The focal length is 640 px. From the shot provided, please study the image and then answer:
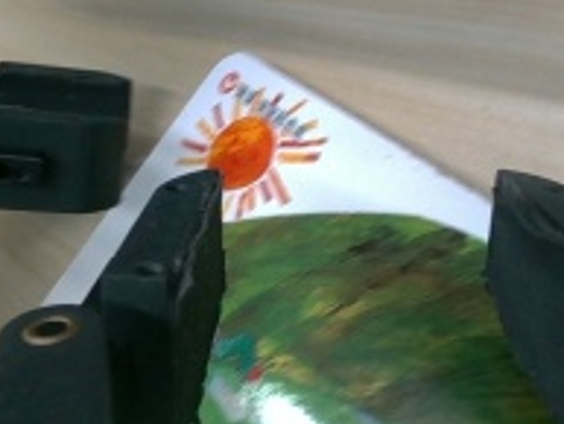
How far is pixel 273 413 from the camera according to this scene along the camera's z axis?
0.141m

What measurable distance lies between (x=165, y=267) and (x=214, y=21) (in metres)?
0.159

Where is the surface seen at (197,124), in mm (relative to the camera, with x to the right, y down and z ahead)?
(-27, -28, 201)

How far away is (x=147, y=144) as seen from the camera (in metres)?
0.211

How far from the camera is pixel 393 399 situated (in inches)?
5.06

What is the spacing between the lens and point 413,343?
0.131 m

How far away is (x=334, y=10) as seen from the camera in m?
0.185

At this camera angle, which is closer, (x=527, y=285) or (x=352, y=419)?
(x=527, y=285)

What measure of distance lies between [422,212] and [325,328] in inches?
1.38

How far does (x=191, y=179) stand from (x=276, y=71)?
9.9 cm

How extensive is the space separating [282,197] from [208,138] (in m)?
0.038

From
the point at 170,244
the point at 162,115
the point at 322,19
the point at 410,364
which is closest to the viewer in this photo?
the point at 170,244

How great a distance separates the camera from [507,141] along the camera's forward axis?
5.64 inches

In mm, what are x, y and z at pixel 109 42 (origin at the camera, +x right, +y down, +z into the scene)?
(-67, -66, 244)

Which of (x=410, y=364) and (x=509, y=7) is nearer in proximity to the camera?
(x=410, y=364)

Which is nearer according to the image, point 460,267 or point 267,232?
point 460,267

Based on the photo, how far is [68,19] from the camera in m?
0.267

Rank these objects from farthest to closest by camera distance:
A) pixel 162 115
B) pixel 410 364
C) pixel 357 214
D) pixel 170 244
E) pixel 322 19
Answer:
pixel 162 115, pixel 322 19, pixel 357 214, pixel 410 364, pixel 170 244

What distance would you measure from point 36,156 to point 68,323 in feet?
0.288

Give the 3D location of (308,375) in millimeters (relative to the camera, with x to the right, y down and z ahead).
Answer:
(6, 36, 140)

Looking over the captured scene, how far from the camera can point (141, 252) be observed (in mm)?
76

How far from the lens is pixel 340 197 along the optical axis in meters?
0.162

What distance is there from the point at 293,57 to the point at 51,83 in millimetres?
72
